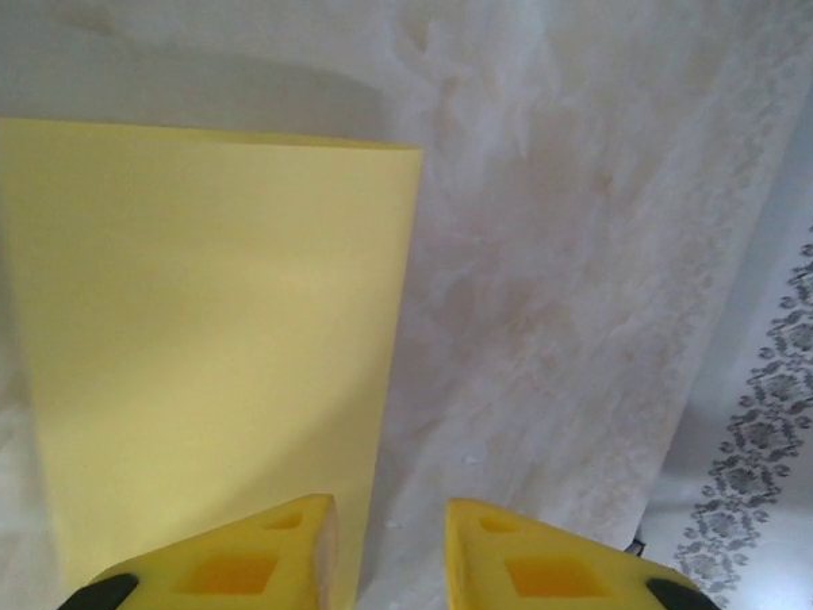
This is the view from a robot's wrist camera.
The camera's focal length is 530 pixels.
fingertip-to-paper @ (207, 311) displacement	left 4 cm; up 2 cm; forward 4 cm
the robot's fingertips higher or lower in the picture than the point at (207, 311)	lower
